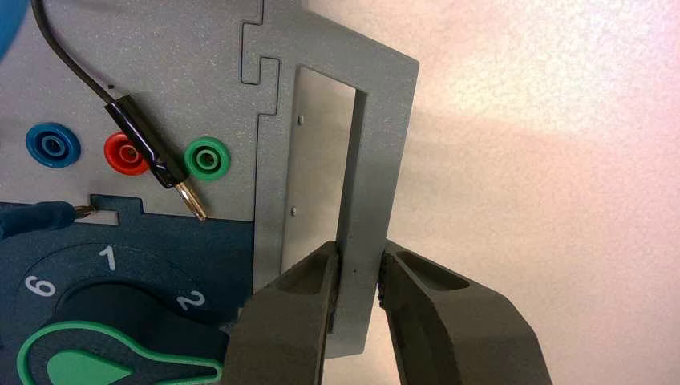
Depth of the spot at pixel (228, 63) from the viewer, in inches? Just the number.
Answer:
3.7
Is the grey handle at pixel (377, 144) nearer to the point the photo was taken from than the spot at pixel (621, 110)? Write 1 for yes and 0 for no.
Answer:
1
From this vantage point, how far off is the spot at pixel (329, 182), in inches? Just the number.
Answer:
7.7
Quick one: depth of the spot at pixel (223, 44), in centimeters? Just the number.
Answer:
9.3
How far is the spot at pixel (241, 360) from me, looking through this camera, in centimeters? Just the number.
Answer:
6.8
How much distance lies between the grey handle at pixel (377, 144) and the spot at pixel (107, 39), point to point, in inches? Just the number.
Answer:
3.2
